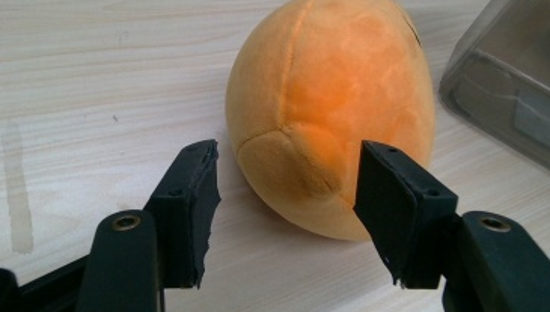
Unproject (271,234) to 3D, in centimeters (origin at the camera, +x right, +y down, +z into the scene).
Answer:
(-0.2, 4.8, 20.4)

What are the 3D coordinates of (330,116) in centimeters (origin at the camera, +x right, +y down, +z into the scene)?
(2.2, -1.5, 12.9)

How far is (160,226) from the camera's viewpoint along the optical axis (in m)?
0.074

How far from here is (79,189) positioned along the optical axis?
0.187 metres

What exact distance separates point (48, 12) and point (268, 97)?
23.0 cm

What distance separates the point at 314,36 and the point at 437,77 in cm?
24.8

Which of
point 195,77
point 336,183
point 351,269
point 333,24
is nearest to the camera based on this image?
point 336,183

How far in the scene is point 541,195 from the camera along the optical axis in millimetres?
283

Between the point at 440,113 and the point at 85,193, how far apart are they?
0.294 meters

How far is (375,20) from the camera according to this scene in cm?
14.5

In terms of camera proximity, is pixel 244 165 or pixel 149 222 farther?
pixel 244 165

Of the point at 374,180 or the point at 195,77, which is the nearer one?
the point at 374,180

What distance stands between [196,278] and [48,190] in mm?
152

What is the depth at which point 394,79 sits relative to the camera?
141 mm

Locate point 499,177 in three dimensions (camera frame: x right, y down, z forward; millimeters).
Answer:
(189, 18, 282)

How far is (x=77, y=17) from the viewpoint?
0.838ft

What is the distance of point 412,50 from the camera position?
5.95 inches

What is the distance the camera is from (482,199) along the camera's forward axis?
0.866ft

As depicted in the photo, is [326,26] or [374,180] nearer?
[374,180]

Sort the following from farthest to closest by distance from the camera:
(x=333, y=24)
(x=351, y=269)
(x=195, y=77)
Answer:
1. (x=195, y=77)
2. (x=351, y=269)
3. (x=333, y=24)

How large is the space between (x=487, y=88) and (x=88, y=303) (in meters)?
0.389

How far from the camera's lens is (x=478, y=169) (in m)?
0.280

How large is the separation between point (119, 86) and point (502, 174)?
317mm
